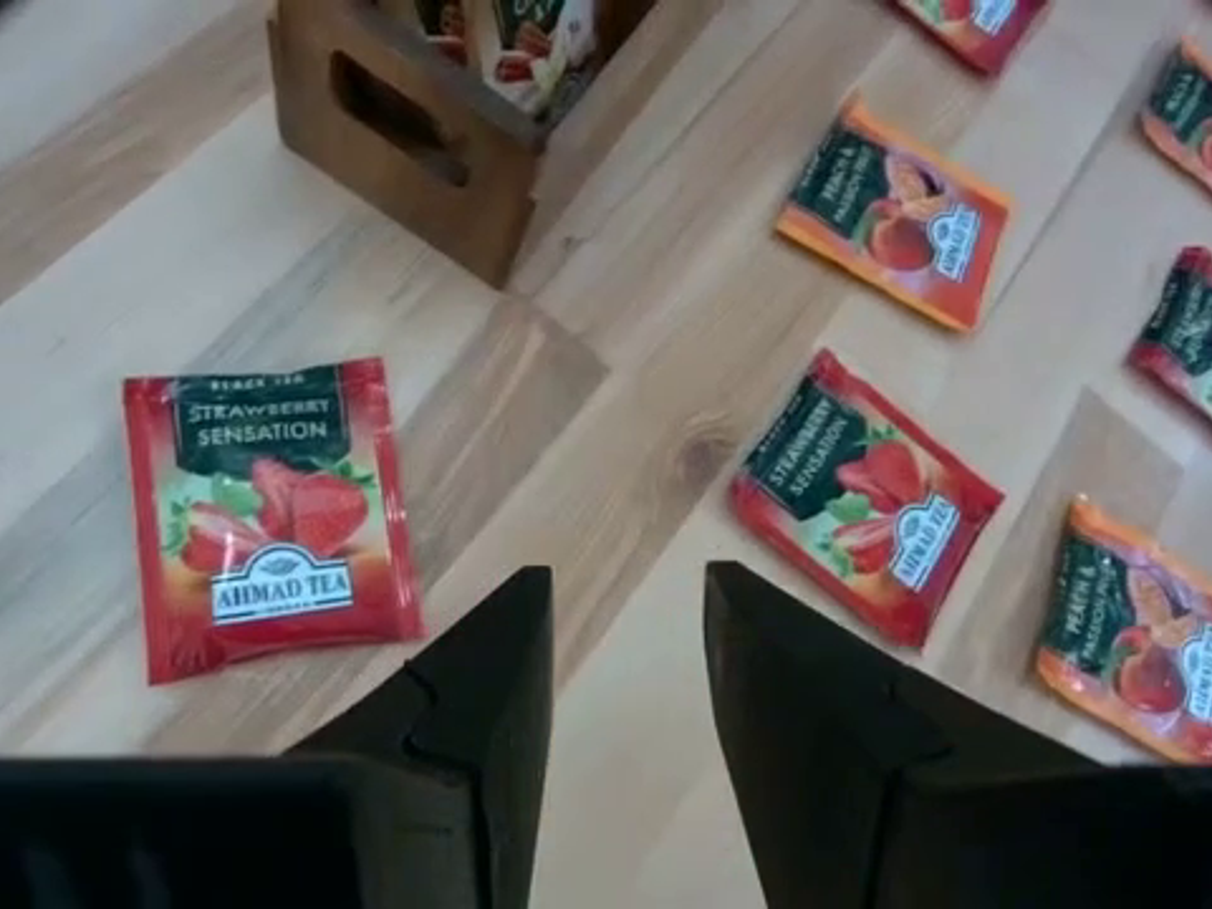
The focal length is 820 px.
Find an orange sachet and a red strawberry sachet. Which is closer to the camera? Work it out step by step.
Orange sachet: at (890, 213), depth ≈ 27.8 cm
Red strawberry sachet: at (271, 531), depth ≈ 20.2 cm
Compare the depths: 20.2 < 27.8
Closer: red strawberry sachet
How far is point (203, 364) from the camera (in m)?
0.214
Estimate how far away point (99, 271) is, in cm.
21.3
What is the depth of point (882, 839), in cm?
6.0
